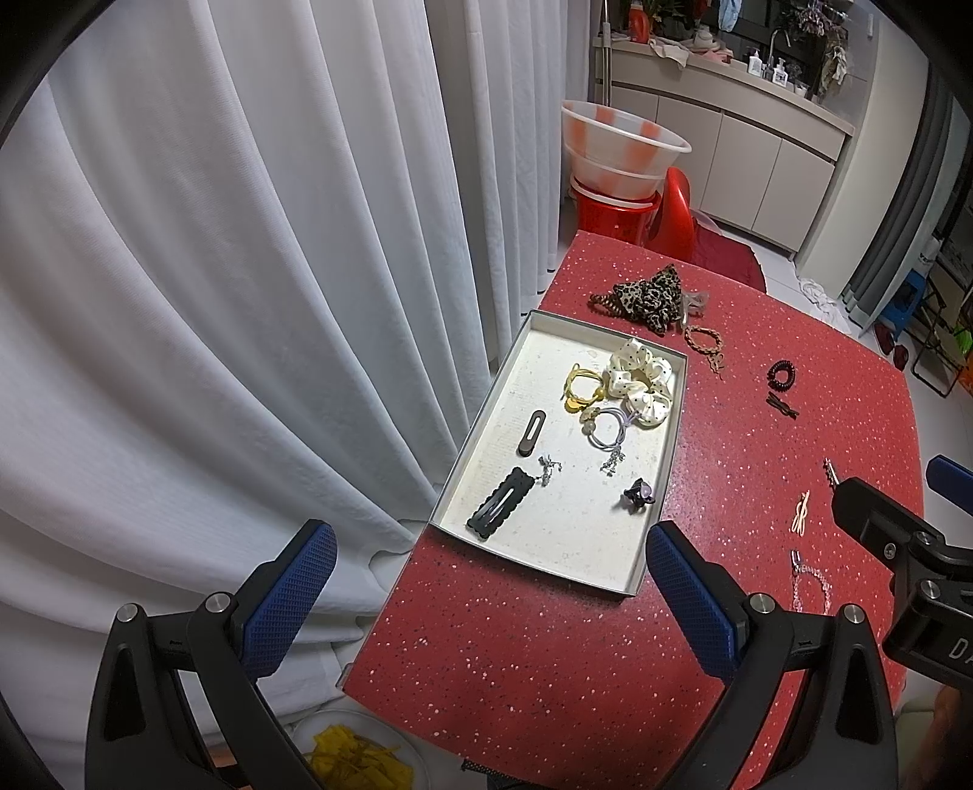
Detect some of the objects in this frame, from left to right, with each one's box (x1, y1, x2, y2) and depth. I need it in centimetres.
- white rectangular tray: [431, 311, 687, 595]; 35.4 cm
- black hair clip: [466, 467, 535, 540]; 36.0 cm
- brown oval hair clip: [517, 410, 546, 458]; 39.5 cm
- white plastic basin: [562, 100, 692, 175]; 80.5 cm
- white plastic basin: [567, 147, 665, 201]; 97.9 cm
- red plastic bucket: [571, 177, 660, 246]; 113.8 cm
- leopard print scrunchie: [588, 264, 682, 337]; 45.3 cm
- white scrunchie: [606, 338, 674, 427]; 41.4 cm
- small black claw clip: [623, 478, 656, 510]; 34.2 cm

